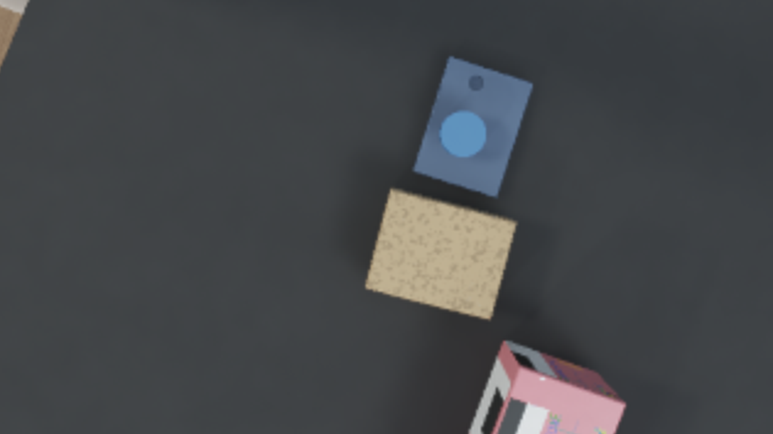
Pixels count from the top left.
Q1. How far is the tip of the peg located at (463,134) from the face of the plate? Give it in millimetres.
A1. ~16 mm

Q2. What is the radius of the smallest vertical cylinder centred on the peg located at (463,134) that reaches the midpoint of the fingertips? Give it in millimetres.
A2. ~77 mm

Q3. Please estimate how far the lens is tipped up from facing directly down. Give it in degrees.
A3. ~5°

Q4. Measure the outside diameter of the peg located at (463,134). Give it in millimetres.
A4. ~27 mm

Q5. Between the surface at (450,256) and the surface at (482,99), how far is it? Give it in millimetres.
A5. ~98 mm

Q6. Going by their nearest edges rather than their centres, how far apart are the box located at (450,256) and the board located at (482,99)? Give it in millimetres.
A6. ~11 mm

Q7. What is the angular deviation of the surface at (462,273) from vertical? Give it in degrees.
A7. ~90°

